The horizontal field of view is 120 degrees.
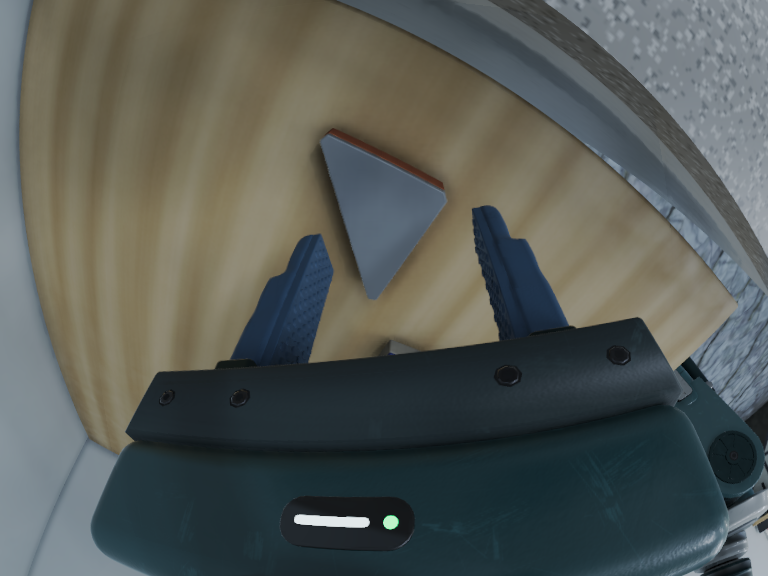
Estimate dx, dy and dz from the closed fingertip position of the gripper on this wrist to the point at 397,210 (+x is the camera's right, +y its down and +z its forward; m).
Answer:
(0.000, -0.018, 0.024)

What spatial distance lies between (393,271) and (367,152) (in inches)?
2.59

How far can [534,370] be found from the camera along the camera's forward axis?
5.7 cm

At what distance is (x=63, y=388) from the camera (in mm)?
351

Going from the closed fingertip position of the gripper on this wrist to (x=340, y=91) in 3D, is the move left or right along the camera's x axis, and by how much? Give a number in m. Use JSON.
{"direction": "left", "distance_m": 0.027}

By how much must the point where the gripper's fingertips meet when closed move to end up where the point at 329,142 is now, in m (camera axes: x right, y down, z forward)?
(-0.031, -0.046, 0.005)

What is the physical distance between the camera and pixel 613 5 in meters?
0.069

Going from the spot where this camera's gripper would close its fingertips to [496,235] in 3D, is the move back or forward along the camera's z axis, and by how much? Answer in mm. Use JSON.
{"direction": "back", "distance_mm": 33}

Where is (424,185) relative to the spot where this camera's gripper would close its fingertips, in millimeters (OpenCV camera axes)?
(13, -28, 15)

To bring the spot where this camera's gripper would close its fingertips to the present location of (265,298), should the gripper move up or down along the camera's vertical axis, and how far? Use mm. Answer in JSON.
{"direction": "down", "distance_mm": 23}

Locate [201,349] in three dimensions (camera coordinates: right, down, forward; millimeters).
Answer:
(-147, 50, 269)

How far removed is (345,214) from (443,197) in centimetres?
4.8

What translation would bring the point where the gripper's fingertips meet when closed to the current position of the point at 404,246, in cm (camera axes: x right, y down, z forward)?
(0.4, -0.2, 3.5)

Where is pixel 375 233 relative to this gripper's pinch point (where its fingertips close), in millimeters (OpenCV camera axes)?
(-11, -8, 32)

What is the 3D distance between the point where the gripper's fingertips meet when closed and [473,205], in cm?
5.9

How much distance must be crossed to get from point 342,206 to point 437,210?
0.151 ft

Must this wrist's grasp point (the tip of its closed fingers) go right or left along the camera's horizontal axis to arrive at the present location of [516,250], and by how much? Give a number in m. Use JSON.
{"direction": "right", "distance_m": 0.035}

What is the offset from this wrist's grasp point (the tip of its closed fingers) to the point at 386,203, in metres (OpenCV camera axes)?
(-0.005, -0.021, 0.022)

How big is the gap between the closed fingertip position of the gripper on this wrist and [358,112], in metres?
0.067

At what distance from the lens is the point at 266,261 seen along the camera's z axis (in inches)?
8.47
